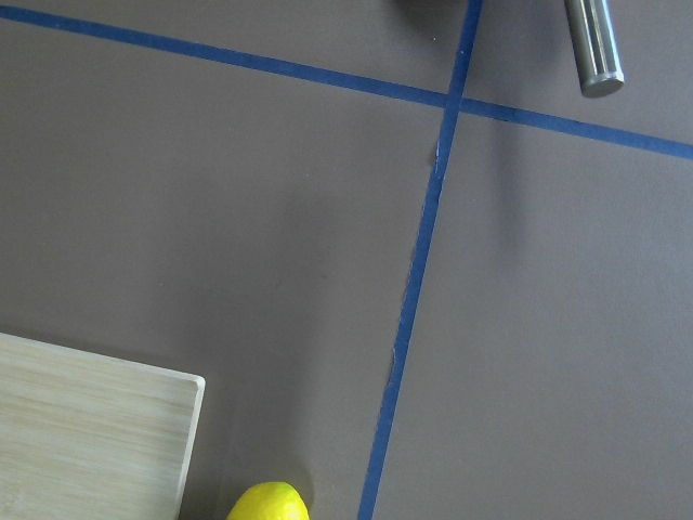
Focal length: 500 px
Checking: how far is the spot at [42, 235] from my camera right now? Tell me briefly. Depth: 14.0 inches.
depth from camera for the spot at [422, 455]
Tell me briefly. The camera is 13.7 inches from the spot at [422, 455].
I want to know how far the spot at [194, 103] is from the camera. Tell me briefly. 14.0 inches or so.
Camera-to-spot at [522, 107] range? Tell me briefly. Around 13.9 inches.
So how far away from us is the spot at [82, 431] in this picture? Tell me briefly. About 13.5 inches.
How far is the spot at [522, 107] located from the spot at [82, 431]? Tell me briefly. 14.9 inches
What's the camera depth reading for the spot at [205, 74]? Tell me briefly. Roughly 14.0 inches.
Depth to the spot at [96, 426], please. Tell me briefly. Roughly 13.5 inches.
